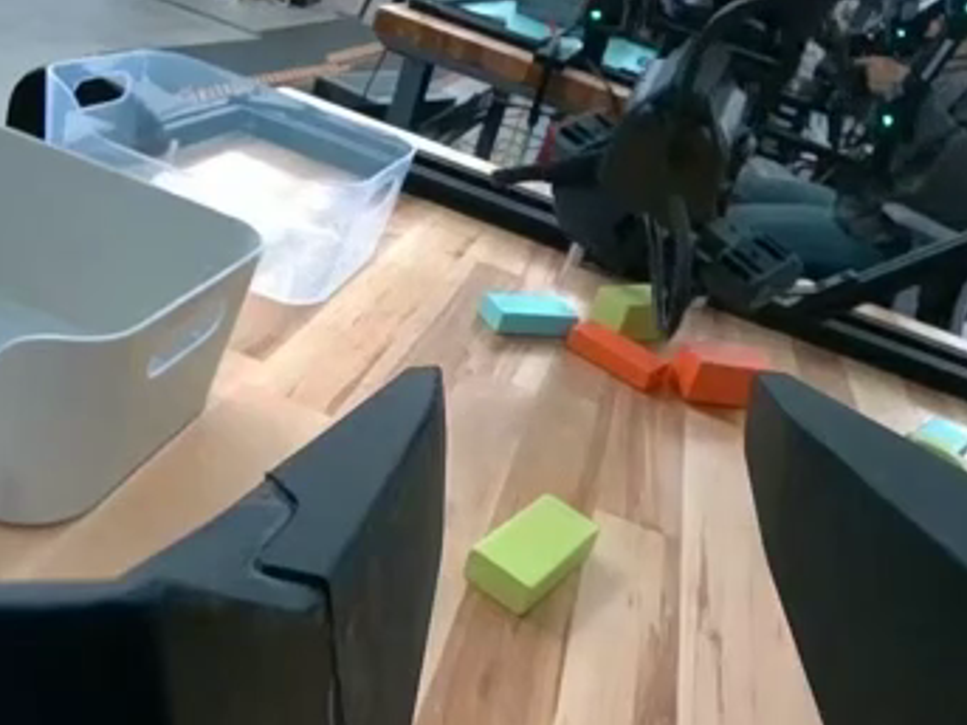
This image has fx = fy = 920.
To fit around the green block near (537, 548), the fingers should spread 3.1 cm.
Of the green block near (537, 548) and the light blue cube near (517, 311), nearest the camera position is the green block.
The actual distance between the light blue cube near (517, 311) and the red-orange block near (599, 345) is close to 5.6 cm.
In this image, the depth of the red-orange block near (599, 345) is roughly 57.7 cm.
